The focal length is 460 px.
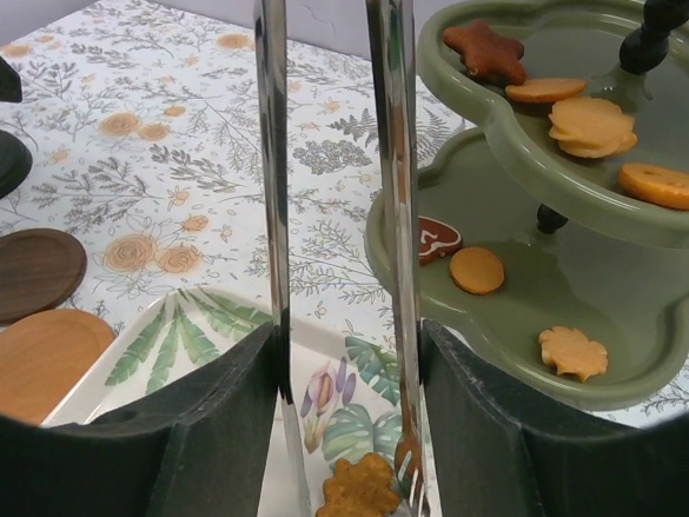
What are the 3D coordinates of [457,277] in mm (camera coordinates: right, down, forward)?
(84, 14, 341)

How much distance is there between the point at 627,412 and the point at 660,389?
0.026 meters

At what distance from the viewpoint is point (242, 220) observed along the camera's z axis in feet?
1.281

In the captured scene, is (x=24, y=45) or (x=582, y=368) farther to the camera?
(x=24, y=45)

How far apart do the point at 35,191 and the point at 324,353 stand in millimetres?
306

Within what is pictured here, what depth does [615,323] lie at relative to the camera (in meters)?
0.322

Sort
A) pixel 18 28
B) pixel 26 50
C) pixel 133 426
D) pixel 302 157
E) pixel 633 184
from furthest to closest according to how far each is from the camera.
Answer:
pixel 18 28
pixel 26 50
pixel 302 157
pixel 633 184
pixel 133 426

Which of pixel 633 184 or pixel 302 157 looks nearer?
pixel 633 184

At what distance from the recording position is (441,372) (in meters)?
0.110

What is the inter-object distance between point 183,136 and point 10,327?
0.776 feet

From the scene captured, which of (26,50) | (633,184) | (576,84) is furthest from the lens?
(26,50)

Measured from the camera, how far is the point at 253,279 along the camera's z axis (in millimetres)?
351

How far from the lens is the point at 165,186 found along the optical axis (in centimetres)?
41.7

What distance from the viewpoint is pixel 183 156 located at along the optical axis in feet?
1.460

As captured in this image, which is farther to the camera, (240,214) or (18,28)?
(18,28)

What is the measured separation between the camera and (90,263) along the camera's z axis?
359 mm

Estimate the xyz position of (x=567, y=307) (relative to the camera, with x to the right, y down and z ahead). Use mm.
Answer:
(161, 36, 330)

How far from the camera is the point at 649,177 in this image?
0.659 ft

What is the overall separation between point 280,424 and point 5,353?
189 mm

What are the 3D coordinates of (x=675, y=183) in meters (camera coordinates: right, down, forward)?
(0.145, -0.033, 0.198)

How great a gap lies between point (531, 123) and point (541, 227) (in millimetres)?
145

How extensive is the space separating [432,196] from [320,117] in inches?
6.43

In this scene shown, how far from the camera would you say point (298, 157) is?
17.57 inches
